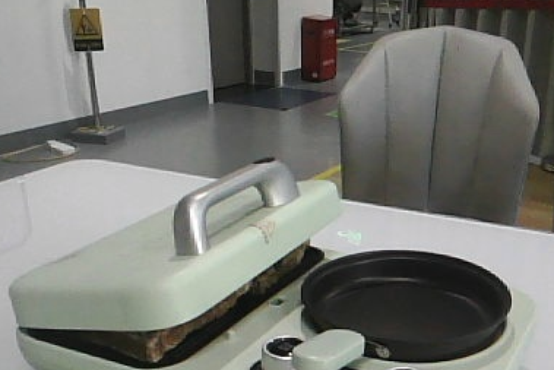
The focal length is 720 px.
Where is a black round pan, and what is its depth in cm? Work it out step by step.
Location: (421, 306)
Edge pixels: (301, 294), (504, 316)
Apparent size = √((504 − 301)² + (316 − 294)²) = 204 px
Real size ≈ 15.7 cm
Distance = focal length × real size ÷ apparent size = 720 × 15.7 ÷ 204 = 55.4 cm
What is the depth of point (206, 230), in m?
0.50
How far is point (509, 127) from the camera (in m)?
1.71
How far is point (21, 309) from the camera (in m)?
0.52
